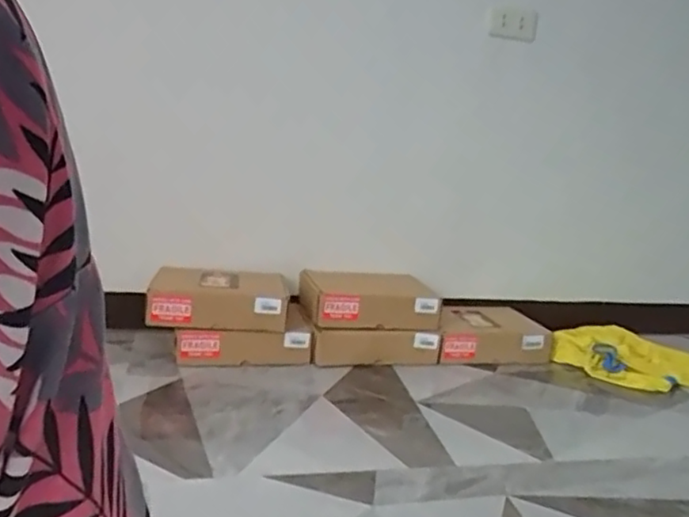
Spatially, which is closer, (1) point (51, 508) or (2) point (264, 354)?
(1) point (51, 508)

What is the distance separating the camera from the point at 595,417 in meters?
1.18

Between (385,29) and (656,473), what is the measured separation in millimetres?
825

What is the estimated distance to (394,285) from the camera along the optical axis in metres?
1.37

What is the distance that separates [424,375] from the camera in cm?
132.4

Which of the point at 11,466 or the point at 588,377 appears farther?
the point at 588,377

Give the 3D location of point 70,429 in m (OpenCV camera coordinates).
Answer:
(-0.091, 0.057, 0.205)

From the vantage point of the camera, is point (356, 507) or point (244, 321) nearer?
point (356, 507)

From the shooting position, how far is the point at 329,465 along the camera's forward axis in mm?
893

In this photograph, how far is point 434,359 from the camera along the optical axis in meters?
1.36

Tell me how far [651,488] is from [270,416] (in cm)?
64.0

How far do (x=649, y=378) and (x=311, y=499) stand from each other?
936 millimetres

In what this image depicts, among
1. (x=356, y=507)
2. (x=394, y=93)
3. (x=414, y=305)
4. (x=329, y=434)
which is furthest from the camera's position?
(x=414, y=305)

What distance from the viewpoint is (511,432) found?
1101mm

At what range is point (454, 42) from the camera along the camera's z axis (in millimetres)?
507

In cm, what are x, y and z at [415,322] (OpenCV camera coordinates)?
(15.4, 13.8, 133.5)

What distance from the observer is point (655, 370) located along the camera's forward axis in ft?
4.74

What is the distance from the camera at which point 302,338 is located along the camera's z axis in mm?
1261

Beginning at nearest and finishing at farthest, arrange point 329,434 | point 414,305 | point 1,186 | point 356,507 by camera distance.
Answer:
point 1,186 → point 356,507 → point 329,434 → point 414,305

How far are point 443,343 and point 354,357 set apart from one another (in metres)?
0.20

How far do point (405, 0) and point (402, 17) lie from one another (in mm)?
25

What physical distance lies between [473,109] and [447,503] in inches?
20.50

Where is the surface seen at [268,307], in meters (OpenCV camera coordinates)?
(-0.148, 0.096, 1.206)
